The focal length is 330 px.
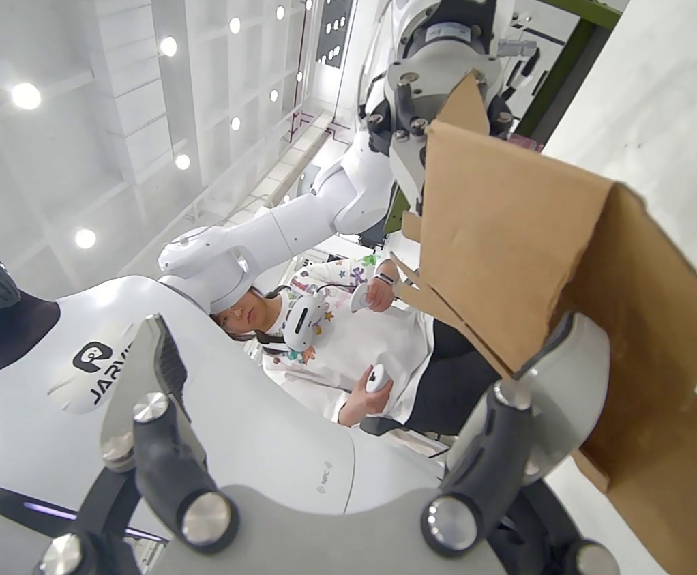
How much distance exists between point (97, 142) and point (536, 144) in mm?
4850

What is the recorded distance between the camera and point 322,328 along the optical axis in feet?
3.114

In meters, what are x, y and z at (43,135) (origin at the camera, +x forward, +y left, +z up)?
(3.233, 3.309, 1.654)

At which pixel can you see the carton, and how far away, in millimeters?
(517, 250), 110 millimeters

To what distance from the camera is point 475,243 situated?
0.417 ft

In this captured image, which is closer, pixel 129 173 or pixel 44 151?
pixel 44 151

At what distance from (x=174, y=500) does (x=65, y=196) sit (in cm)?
506.6

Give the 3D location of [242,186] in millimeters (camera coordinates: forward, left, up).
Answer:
(6131, 2047, 1964)

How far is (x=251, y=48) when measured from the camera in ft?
16.505

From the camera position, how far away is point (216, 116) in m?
5.066

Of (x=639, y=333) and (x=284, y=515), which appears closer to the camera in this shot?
(x=284, y=515)

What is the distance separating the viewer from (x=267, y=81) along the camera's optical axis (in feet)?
18.626

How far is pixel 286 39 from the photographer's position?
5600 millimetres

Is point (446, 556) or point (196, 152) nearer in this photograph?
point (446, 556)

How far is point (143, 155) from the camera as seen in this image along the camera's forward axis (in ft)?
14.183

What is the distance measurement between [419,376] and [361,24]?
6.403 meters

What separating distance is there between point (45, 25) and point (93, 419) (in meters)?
4.653

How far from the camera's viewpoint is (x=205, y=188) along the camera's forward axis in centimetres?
550.0
